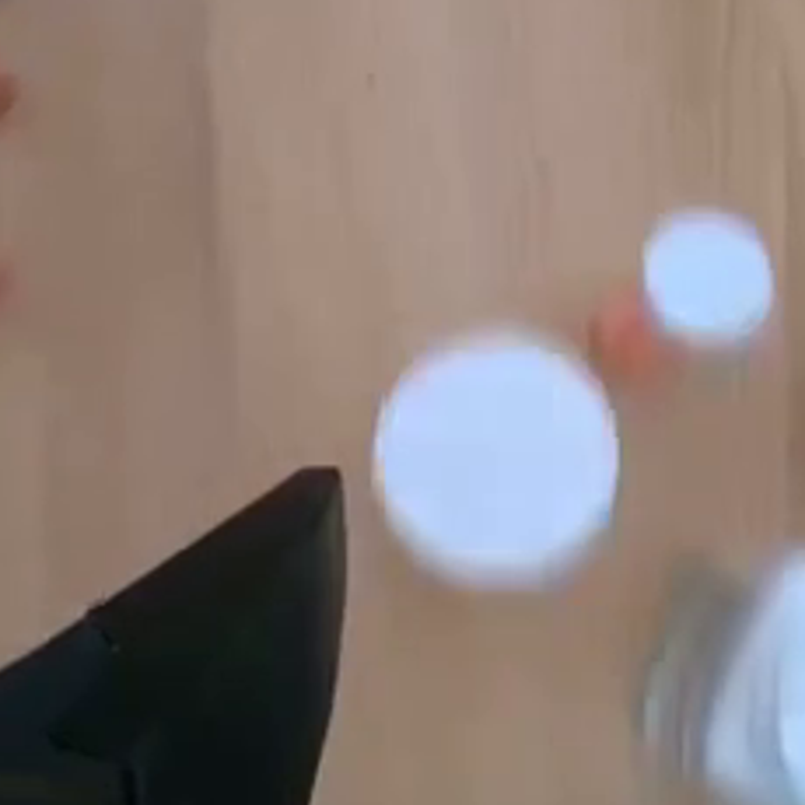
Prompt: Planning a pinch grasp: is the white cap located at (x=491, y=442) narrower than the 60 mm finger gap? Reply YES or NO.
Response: YES.

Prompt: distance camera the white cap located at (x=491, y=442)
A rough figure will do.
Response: 0.21 m.

